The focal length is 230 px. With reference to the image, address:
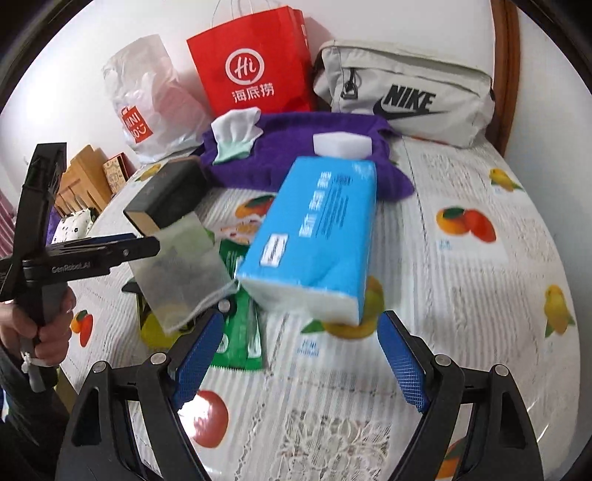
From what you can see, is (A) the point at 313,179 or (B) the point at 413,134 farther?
(B) the point at 413,134

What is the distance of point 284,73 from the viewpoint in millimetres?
346

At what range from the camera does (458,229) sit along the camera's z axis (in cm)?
21.1

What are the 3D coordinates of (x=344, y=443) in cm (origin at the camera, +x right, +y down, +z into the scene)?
(3.1, 13.6, 11.7)

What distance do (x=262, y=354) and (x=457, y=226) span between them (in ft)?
0.788

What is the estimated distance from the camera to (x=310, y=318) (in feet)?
0.588

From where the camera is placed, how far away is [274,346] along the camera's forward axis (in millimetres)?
173

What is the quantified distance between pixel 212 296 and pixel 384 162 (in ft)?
0.769

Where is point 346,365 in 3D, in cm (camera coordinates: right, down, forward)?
(3.4, 8.6, 15.5)

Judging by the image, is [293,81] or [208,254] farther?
[293,81]

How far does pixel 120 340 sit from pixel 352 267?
0.267m

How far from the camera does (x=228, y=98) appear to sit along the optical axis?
402 millimetres

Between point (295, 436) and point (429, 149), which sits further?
point (429, 149)

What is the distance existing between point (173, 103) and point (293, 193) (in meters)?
0.427

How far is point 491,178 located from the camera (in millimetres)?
259

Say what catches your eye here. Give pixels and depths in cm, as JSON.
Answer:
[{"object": "worktop", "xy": [462, 296], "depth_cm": 16.7}, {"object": "grey Nike bag", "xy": [406, 96], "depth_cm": 29.2}, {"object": "blue tissue pack", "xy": [318, 236], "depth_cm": 16.0}]

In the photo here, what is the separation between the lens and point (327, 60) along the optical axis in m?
0.309

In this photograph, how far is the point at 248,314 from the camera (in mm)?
180
